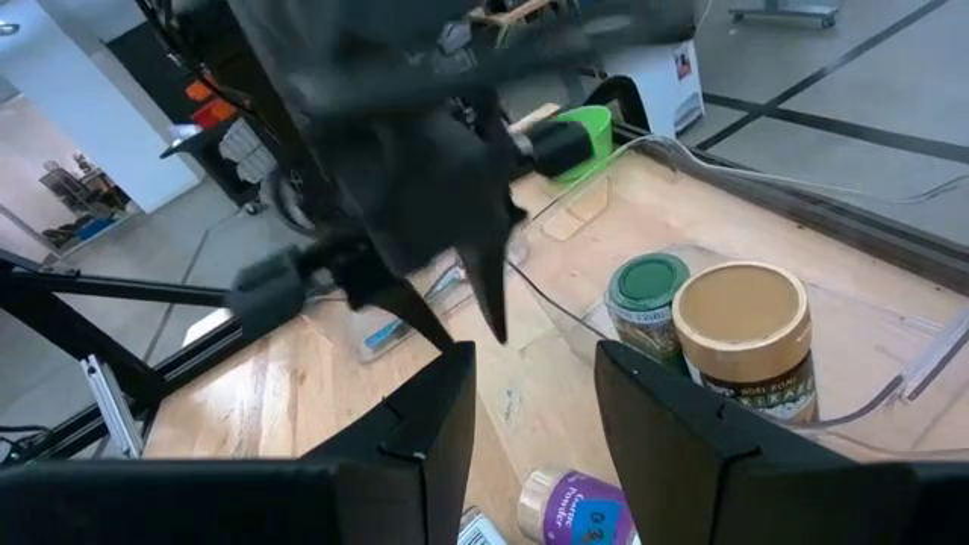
Right or left: which way to slide the gripper toward the brown-lidded can at (739, 327)? Answer: Right.
How much approach distance remains between the fingertips and the brown-lidded can at (739, 327)? Answer: 10.7 cm.
